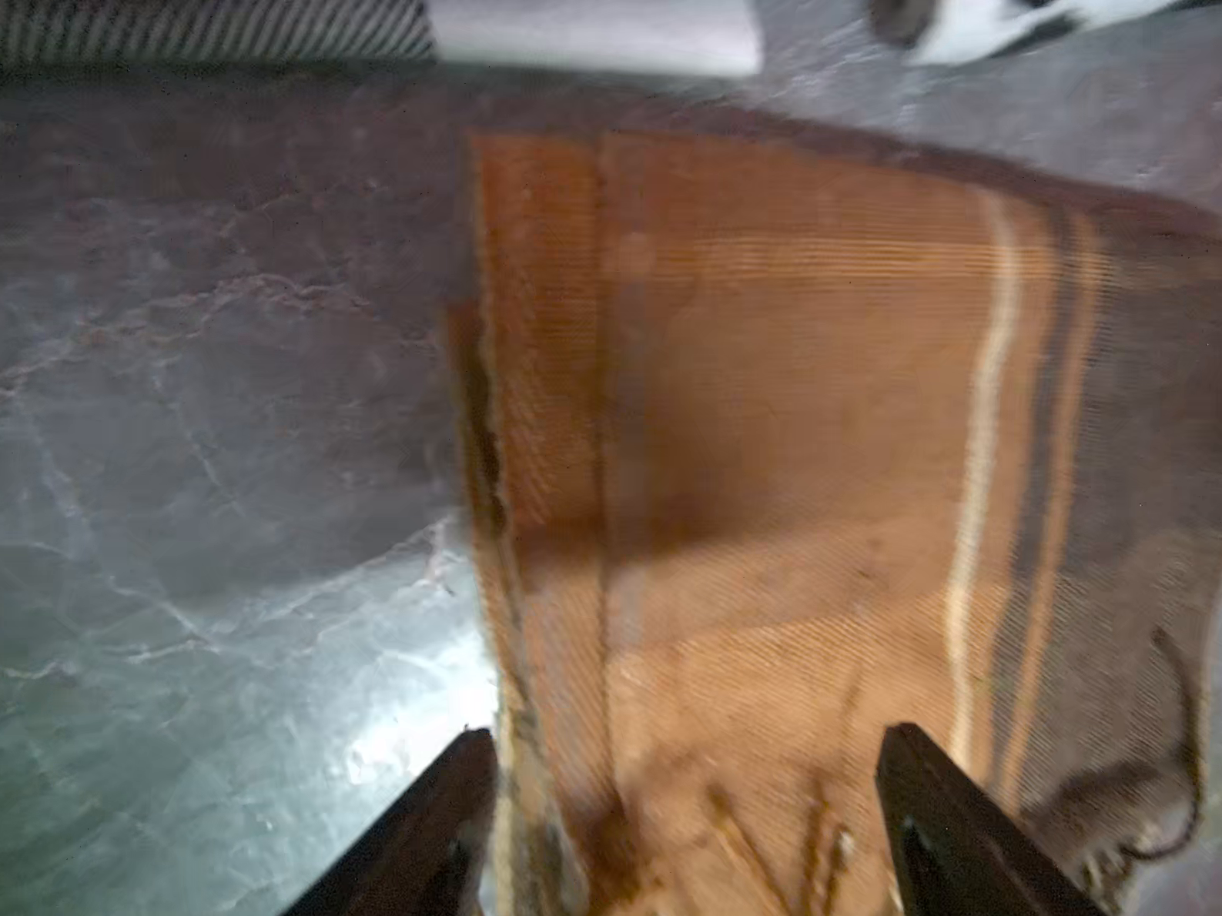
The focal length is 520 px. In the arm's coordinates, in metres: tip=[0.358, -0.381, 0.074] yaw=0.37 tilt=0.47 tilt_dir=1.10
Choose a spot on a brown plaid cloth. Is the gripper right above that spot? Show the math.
Brown plaid cloth: at (865, 415)
Where the gripper would land: (640, 657)
Error right in the image ≈ 0.061 m
Error up in the image ≈ 0.054 m
Image right, in the arm's axes = (cos(yaw), sin(yaw)) = (cos(0.37), sin(0.37)) = (0.932, 0.362)
Image up, in the arm's axes = (-sin(yaw), cos(yaw)) = (-0.362, 0.932)
Move = error right × image right + error up × image up = 0.061 × (0.932, 0.362) + 0.054 × (-0.362, 0.932) = (0.037, 0.072) m
New position = tip + move = (0.358, -0.381) + (0.037, 0.072) = (0.395, -0.309) m
Length of the move = √(0.037² + 0.072²) = 0.081 m
Lined up (within 0.02 m)? 0.081 ≥ 0.02, so no
